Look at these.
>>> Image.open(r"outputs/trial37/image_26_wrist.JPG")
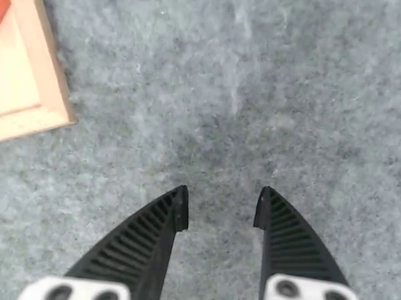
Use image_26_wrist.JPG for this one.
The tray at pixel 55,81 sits 5 inches from the camera.
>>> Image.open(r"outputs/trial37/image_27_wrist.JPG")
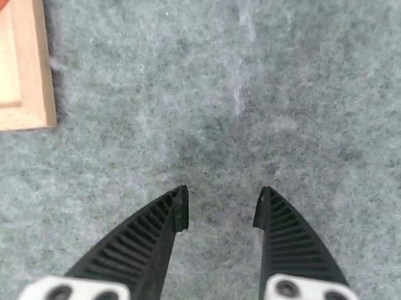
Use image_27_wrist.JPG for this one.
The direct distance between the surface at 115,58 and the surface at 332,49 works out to 4 inches.
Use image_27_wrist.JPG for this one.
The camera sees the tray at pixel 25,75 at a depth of 5 inches.
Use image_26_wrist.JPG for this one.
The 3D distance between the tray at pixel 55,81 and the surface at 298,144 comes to 4 inches.
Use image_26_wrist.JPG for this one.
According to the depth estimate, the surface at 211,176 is 5 inches from the camera.
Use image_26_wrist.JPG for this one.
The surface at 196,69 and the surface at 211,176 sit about 2 inches from each other.
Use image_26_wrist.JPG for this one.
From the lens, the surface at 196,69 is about 5 inches away.
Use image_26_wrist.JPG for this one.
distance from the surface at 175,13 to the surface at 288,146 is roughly 3 inches
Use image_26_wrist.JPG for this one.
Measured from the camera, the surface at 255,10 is 5 inches away.
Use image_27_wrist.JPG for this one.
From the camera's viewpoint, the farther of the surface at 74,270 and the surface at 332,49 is the surface at 332,49.
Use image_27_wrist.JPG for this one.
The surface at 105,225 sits 5 inches from the camera.
